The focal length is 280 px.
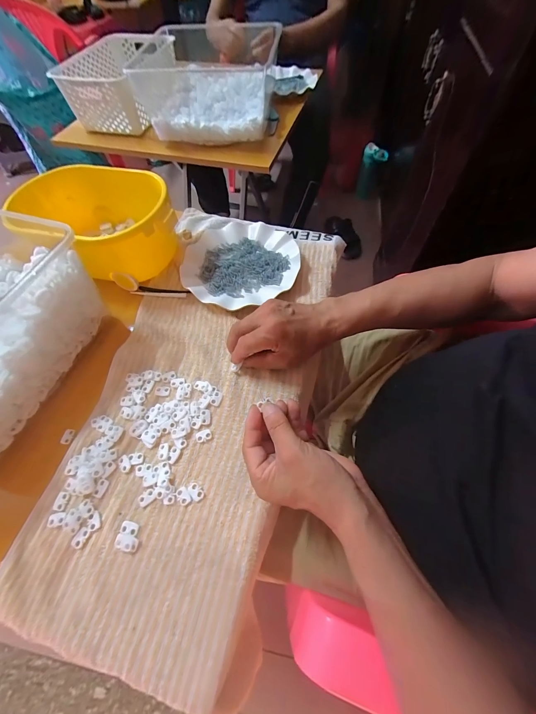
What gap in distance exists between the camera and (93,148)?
27.86 inches

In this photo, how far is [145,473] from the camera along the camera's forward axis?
0.315 meters

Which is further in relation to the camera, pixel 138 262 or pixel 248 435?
pixel 138 262

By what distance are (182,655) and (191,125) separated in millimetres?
885

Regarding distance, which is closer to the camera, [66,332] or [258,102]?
[66,332]

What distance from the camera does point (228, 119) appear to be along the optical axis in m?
0.673

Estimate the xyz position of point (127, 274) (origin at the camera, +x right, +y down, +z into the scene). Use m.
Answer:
(-0.213, -0.126, 0.425)

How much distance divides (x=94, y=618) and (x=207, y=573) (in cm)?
10.7

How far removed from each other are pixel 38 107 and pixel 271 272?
107.4 cm

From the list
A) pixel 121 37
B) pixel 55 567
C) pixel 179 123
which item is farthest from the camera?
pixel 121 37

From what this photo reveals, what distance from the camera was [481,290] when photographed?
0.337m

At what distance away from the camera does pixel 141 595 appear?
0.868ft

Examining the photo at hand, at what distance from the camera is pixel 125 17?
1.403 meters

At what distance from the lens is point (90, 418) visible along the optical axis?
0.346 metres

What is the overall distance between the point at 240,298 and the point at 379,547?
337 mm

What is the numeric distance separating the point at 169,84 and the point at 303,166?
28.23 inches

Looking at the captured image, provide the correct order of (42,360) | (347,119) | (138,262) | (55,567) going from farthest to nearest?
1. (347,119)
2. (138,262)
3. (42,360)
4. (55,567)

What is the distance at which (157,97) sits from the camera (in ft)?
2.264

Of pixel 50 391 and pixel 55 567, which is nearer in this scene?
pixel 55 567

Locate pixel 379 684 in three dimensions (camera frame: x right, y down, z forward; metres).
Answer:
(0.095, 0.281, 0.240)

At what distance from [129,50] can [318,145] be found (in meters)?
0.753

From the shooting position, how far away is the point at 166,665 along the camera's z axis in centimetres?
24.0

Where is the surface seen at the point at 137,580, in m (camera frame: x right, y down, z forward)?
(-0.126, 0.216, 0.270)
